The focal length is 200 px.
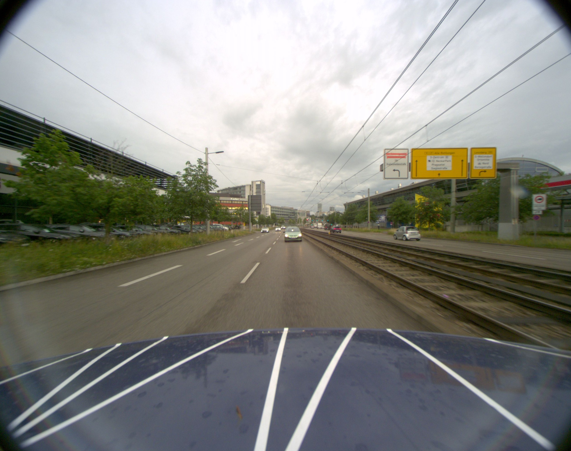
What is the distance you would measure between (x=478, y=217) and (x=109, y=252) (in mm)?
33224

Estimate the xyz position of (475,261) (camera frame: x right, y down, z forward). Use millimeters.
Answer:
(8090, 1430, 8590)

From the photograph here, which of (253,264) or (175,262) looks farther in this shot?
(175,262)

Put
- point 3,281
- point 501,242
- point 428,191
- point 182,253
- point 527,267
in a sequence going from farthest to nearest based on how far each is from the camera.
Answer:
1. point 428,191
2. point 501,242
3. point 182,253
4. point 527,267
5. point 3,281

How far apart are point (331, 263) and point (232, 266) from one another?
425cm

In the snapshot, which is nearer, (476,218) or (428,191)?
(476,218)

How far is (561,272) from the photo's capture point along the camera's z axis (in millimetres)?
6827

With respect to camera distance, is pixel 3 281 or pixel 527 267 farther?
pixel 527 267

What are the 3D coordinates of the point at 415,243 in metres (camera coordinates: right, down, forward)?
(11.49, 1.42, 17.86)

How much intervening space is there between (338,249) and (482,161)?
15.8 meters

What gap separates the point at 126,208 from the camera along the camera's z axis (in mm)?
10788

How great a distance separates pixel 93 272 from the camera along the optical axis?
815cm

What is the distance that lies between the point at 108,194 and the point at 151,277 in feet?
19.5

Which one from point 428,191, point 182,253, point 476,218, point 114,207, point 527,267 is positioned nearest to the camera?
point 527,267

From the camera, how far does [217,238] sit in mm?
23175

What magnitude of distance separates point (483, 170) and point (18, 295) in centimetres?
2847

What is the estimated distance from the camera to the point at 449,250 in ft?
44.4

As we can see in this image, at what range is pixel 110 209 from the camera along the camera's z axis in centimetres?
1007

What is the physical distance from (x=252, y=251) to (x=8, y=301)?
974 cm

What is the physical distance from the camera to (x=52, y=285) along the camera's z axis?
22.0ft

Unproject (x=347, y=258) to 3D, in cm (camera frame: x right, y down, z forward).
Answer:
(292, 148, 969)

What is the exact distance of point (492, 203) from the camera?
21.1 metres

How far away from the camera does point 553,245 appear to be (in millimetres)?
14662
